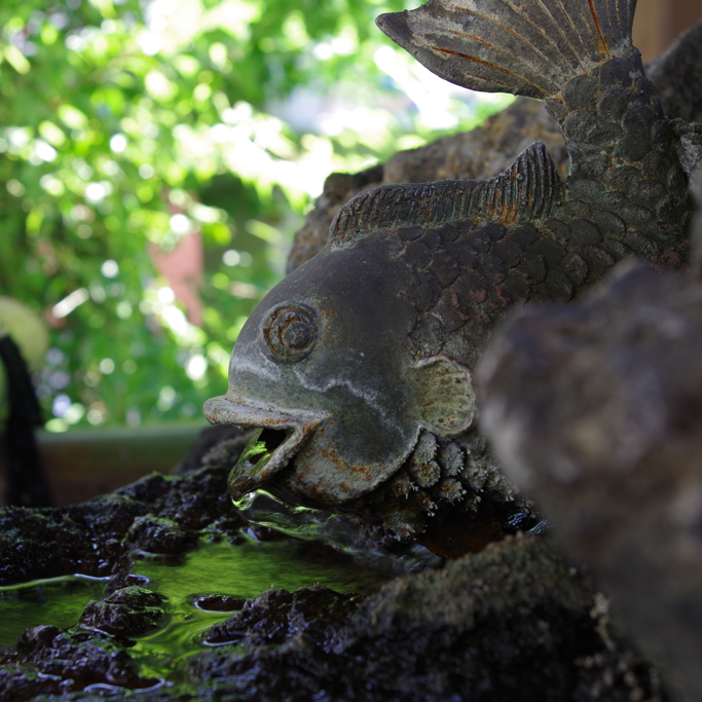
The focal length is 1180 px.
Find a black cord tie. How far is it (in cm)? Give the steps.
Position in the image: (22, 433)
Endpoints: (7, 336), (30, 507)
Size in pixels = √((30 − 7)² + (507 − 336)²) = 173 px
True size ≈ 12.3 cm
Distance from the camera = focal length × true size ÷ size in pixels = 1180 × 12.3 ÷ 173 = 83.9 cm
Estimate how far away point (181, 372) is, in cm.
114.1
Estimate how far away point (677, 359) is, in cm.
32.5
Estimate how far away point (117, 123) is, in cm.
112.9
